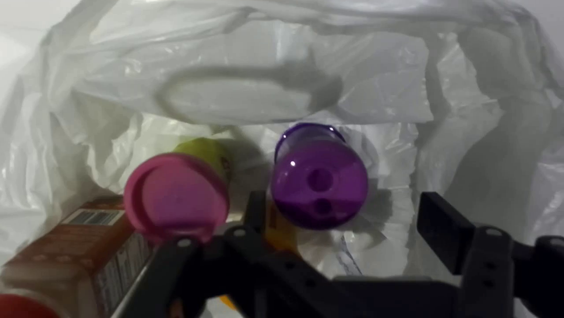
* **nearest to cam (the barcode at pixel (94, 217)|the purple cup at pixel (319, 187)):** purple cup
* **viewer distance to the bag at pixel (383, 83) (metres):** 0.162
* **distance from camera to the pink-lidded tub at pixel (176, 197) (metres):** 0.160
